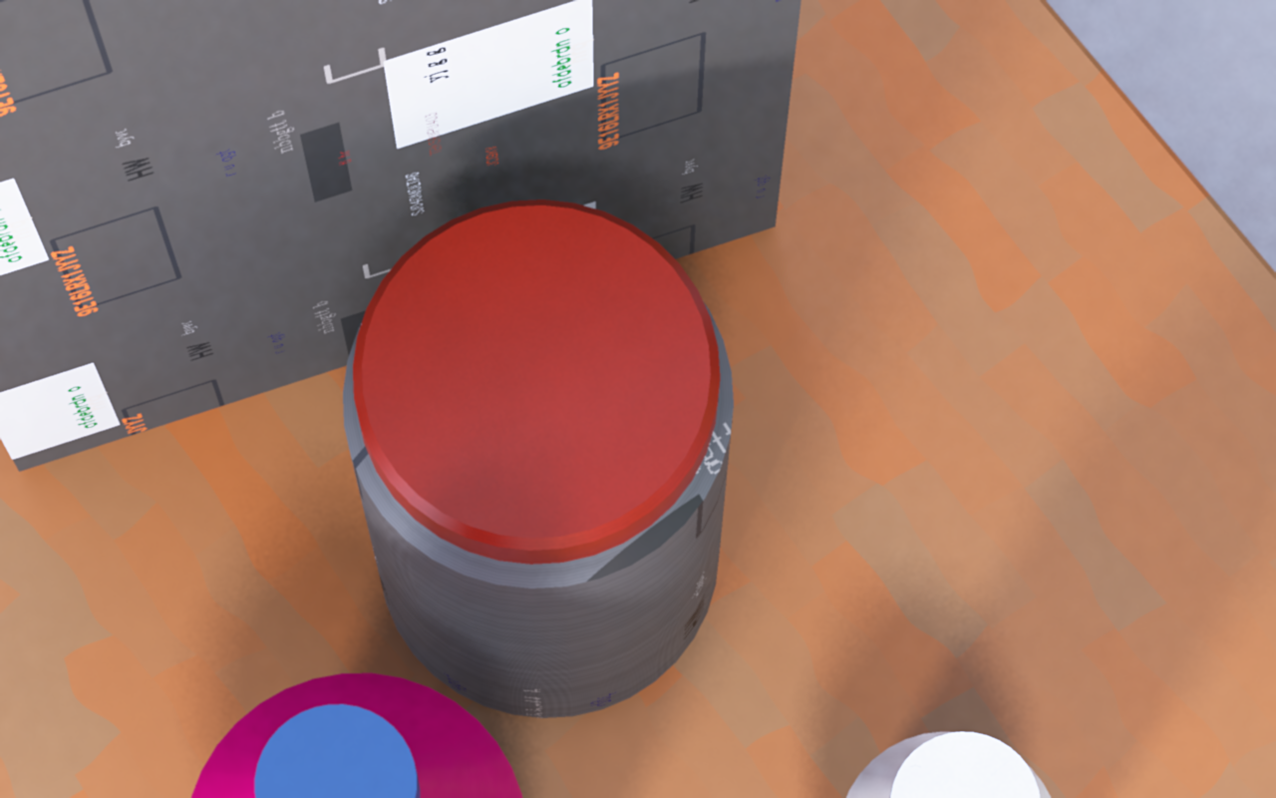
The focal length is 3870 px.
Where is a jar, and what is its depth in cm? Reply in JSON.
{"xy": [541, 455], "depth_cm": 77.5}
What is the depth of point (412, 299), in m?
0.784
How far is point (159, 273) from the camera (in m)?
0.835
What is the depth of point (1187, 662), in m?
0.916
